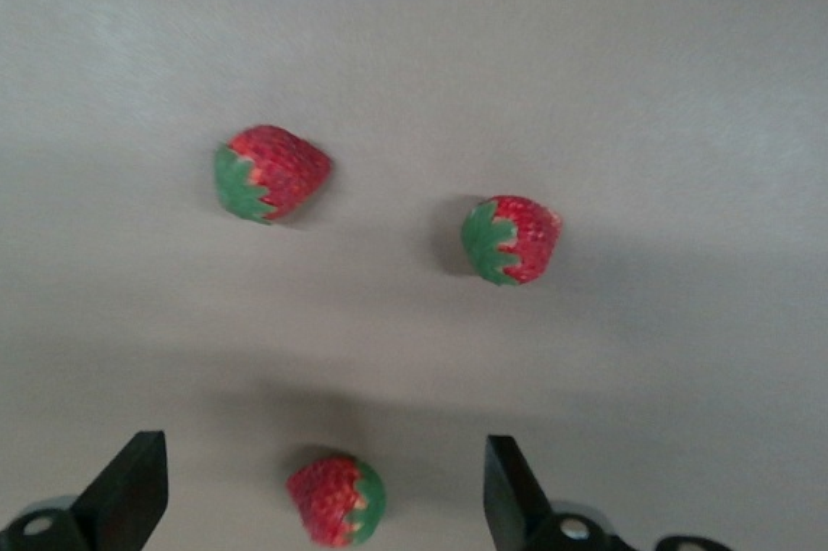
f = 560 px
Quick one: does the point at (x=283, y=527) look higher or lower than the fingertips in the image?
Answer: Lower.
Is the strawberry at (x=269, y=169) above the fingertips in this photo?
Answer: Yes.
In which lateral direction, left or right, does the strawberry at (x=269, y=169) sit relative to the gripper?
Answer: Left.
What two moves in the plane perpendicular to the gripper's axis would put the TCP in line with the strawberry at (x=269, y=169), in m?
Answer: 0.019 metres to the left, 0.081 metres up.
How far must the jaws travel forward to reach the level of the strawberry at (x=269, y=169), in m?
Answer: 0.018 metres.
